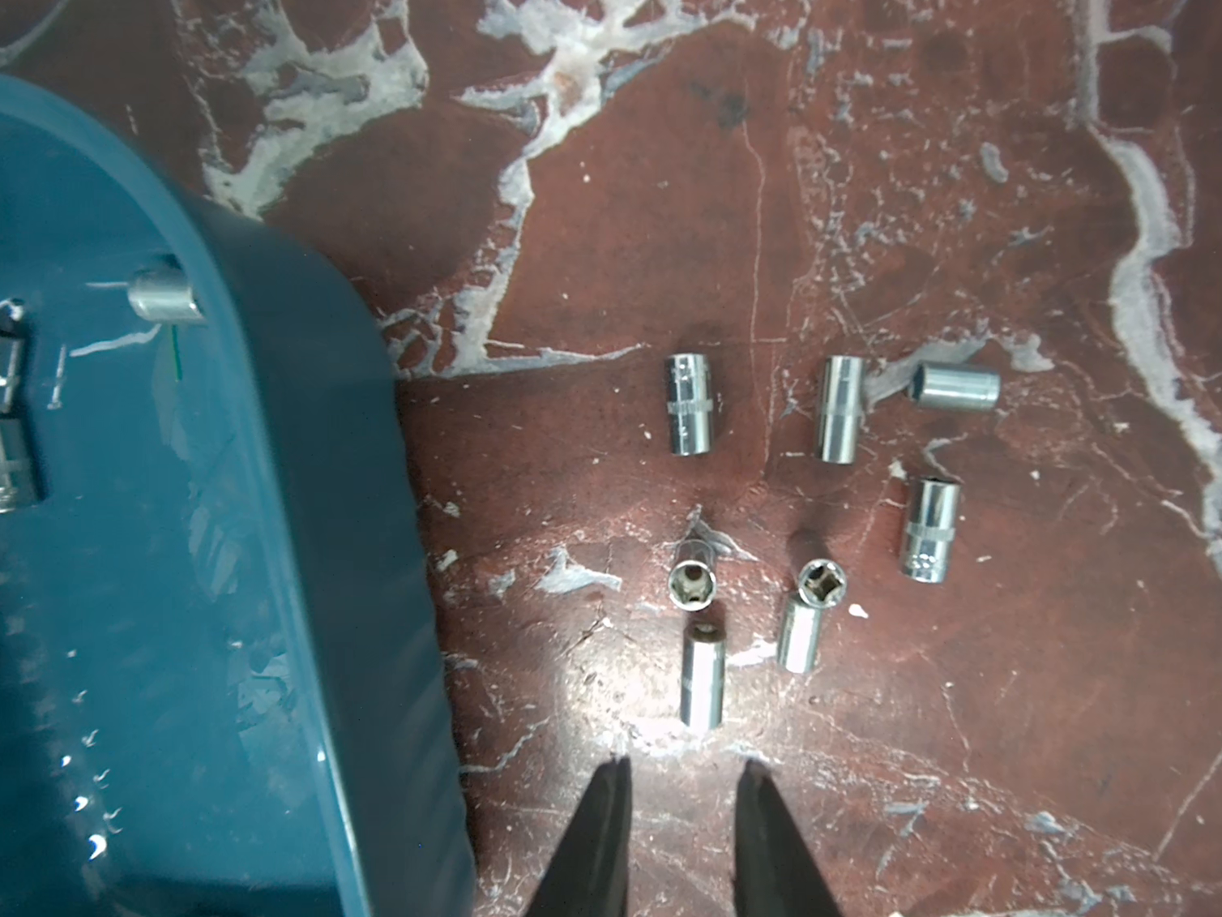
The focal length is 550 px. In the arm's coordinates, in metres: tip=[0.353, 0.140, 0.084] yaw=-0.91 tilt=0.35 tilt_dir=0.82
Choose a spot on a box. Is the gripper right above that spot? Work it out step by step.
Box: at (314, 590)
Going straight down, the gripper lands at: (694, 640)
Offset right in the picture ≈ -0.070 m
Offset up in the picture ≈ 0.029 m
Picture right, in the arm's axes = (cos(yaw), sin(yaw)) = (cos(-0.91), sin(-0.91)) = (0.614, -0.790)
Picture up, in the arm's axes = (-sin(yaw), cos(yaw)) = (0.790, 0.614)
Move = offset right * picture right + offset up * picture up = -0.070 * (0.614, -0.790) + 0.029 * (0.790, 0.614) = (-0.020, 0.073) m
New position = tip + move = (0.353, 0.140) + (-0.020, 0.073) = (0.333, 0.213) m
Distance to move = sqrt((-0.020)^2 + 0.073^2) = 0.076 m
Lined up (within 0.02 m)? 0.076 >= 0.02, so no
